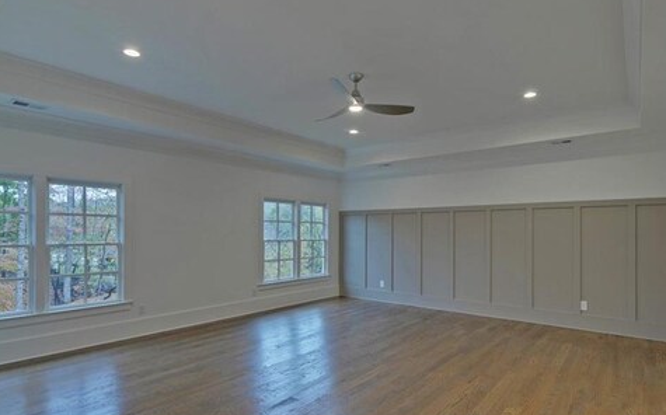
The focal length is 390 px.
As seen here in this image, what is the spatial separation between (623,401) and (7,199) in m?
6.30

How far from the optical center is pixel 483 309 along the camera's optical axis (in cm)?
637

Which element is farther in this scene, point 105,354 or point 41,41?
point 105,354

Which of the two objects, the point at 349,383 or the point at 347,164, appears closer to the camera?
the point at 349,383

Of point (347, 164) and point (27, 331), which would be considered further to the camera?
point (347, 164)

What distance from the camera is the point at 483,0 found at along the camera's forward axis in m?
2.59

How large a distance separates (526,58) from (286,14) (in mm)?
2107

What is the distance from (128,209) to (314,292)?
3761 millimetres

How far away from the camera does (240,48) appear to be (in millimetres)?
3394

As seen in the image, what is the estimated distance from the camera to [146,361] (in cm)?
433

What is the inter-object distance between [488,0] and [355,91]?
1483 mm

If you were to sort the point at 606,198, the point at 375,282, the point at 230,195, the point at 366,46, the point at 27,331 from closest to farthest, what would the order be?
the point at 366,46 → the point at 27,331 → the point at 606,198 → the point at 230,195 → the point at 375,282

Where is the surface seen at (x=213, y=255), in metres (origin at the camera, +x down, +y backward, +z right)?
(0.76, -6.19, -1.83)

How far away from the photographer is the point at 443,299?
6.86 m

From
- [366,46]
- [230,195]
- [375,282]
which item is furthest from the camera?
[375,282]

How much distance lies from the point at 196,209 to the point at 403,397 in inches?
163

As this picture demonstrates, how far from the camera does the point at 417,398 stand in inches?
127

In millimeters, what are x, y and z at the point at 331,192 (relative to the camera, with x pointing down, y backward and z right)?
(-299, -8274, -7)

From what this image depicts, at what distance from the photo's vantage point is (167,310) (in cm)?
562

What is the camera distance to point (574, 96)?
4.28 m

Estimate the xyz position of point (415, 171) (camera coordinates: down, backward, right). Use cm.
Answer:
(-66, -729, 156)

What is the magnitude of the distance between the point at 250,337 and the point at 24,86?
3.62 m

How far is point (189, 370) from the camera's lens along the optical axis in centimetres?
399
